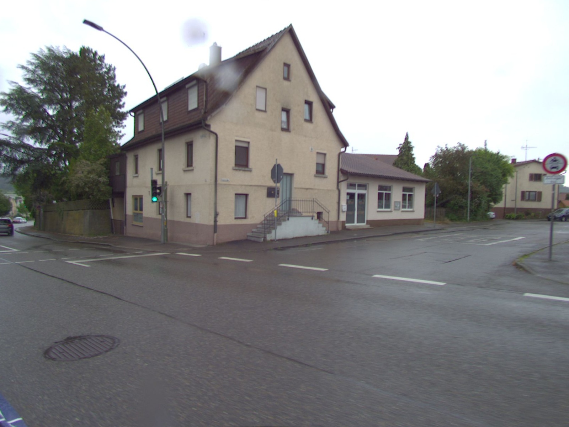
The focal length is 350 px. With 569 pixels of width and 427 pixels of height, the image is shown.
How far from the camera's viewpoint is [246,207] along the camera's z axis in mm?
17402

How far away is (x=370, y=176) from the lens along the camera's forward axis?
75.1 feet

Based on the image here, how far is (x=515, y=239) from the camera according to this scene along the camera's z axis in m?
19.4

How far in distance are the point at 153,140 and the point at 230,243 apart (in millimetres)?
8148

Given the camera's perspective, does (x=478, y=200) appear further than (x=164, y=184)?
Yes

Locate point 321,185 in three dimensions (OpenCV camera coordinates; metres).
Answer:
(2.15, -1.55, 20.81)

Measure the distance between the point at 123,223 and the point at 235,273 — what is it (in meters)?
15.2

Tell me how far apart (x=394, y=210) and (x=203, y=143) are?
15388 millimetres

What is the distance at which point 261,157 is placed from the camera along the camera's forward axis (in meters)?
17.8

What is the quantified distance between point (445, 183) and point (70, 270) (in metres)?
31.9

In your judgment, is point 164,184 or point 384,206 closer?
point 164,184

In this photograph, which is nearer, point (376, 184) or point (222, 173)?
point (222, 173)

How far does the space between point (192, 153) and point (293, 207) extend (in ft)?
19.8

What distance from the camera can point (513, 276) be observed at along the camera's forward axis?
860cm

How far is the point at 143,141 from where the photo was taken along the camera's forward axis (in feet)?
69.8

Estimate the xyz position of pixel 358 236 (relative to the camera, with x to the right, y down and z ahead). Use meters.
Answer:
(4.03, 1.23, 19.75)

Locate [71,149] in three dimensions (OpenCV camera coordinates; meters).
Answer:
(-18.89, -5.49, 30.60)

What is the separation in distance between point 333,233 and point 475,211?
66.7ft

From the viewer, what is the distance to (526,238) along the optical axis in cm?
1955

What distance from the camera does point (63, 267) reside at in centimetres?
1088

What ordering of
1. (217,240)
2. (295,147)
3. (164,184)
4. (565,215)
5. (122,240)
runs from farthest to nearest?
(565,215) > (122,240) > (295,147) > (164,184) > (217,240)

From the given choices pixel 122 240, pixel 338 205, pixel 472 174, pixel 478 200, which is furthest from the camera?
pixel 472 174

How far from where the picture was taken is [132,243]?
20.5 metres
